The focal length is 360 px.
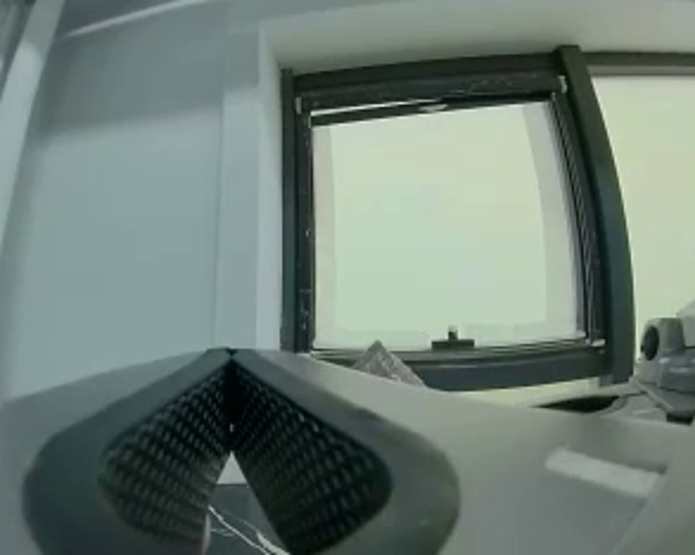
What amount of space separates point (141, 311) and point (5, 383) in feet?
1.847

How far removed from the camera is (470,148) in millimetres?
1089

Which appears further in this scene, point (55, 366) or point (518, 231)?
point (518, 231)

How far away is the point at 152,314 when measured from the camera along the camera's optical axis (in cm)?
76.3

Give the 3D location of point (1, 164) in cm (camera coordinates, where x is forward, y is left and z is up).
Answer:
(56.4, 82.0, 22.9)

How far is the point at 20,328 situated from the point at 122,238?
45.8 cm

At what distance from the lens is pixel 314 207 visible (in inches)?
42.32

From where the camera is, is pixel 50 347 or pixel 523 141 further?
pixel 523 141

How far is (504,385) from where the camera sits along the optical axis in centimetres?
101.2

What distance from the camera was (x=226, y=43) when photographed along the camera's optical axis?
76.1 cm

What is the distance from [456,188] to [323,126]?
45.3cm

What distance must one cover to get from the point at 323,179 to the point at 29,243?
941mm

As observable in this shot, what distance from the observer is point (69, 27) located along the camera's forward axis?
2.609ft

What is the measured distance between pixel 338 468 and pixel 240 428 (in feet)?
0.132

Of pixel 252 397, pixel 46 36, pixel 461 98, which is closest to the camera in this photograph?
pixel 252 397

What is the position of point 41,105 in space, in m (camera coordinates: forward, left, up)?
(0.791, 0.993, 0.533)

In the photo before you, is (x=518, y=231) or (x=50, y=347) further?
(x=518, y=231)

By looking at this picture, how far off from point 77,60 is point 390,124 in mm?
1082

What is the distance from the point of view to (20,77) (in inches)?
22.07

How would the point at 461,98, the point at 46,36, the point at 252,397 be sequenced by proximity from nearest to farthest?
the point at 252,397 → the point at 46,36 → the point at 461,98

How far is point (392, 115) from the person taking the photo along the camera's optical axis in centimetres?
106.0

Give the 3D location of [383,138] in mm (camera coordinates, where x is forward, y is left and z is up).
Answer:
(1092, -127, 425)

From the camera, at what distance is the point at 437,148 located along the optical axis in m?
1.089
